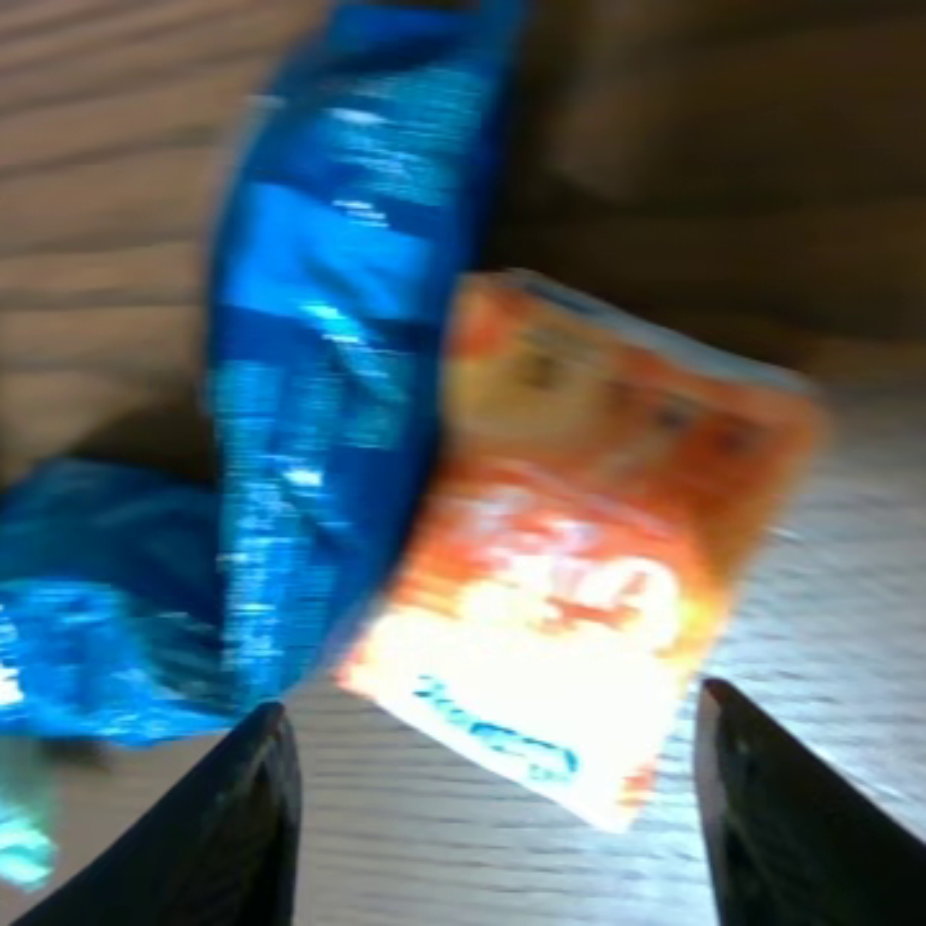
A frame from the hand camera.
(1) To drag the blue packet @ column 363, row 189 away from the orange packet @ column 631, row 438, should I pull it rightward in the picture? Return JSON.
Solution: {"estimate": "no"}
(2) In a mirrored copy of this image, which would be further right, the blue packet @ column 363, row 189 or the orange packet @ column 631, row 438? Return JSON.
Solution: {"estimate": "the blue packet"}
